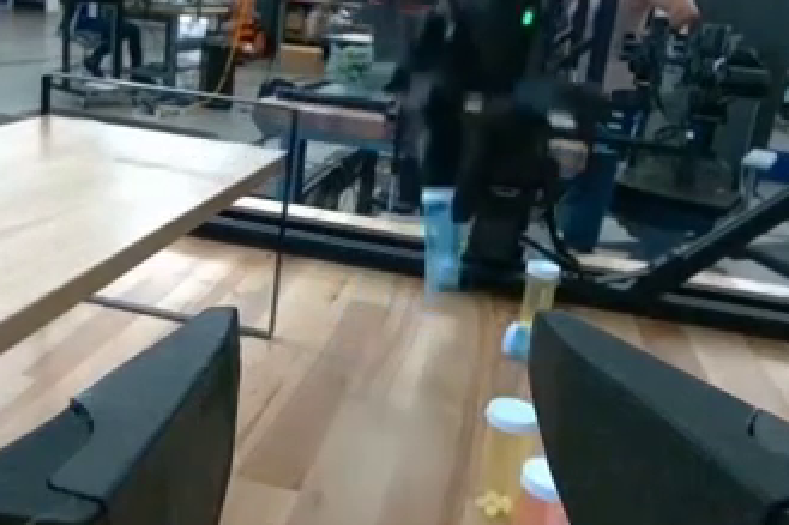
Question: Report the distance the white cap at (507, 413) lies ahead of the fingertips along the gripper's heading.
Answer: 24.4 cm

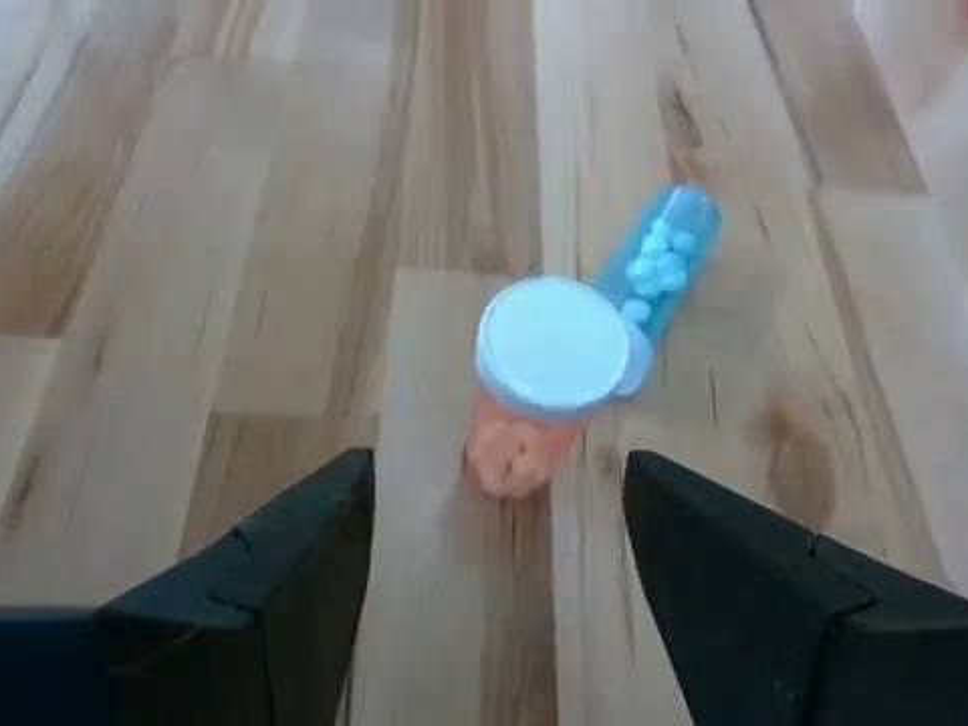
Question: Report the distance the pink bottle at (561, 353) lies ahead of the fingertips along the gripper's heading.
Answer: 1.0 cm

